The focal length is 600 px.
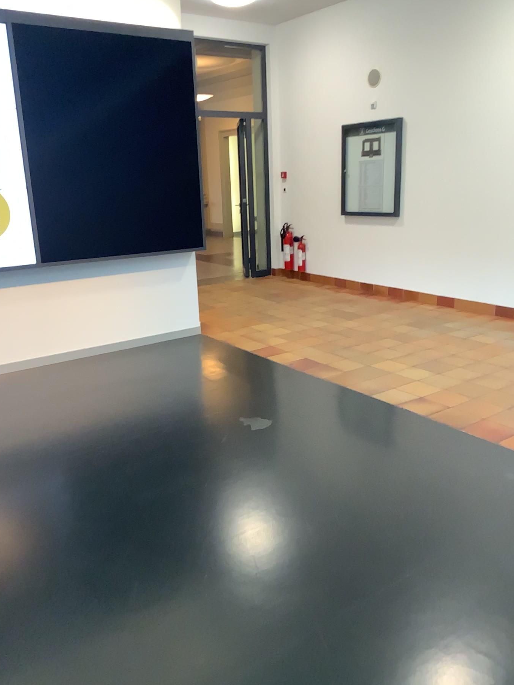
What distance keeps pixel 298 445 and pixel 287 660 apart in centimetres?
160

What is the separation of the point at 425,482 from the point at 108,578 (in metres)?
1.59

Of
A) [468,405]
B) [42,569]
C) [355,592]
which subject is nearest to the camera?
[355,592]

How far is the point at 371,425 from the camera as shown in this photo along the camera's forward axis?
373 centimetres

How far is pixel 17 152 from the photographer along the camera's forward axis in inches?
182

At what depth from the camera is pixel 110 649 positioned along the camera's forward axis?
6.64 feet

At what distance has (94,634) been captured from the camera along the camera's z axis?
2.09m

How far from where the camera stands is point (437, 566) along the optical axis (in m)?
2.39

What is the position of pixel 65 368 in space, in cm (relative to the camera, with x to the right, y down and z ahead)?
(-156, 21, 492)

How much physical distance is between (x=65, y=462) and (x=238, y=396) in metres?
1.31

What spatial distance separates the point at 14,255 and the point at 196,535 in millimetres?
2997

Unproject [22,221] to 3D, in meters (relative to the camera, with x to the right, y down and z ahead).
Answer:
(-1.84, -0.95, 4.73)

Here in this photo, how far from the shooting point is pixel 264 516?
110 inches

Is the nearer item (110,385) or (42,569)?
(42,569)

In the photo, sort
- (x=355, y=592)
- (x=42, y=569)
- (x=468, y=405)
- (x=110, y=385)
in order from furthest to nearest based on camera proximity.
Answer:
(x=110, y=385) → (x=468, y=405) → (x=42, y=569) → (x=355, y=592)

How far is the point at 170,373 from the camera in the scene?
4.70 m

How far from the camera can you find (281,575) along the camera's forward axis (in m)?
2.37

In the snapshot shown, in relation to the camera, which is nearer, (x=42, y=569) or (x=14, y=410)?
(x=42, y=569)

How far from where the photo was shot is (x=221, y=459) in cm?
335

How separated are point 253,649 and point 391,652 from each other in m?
0.45

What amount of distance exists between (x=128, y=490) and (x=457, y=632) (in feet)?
5.48

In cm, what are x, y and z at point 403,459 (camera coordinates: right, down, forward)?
(79, 63, 328)
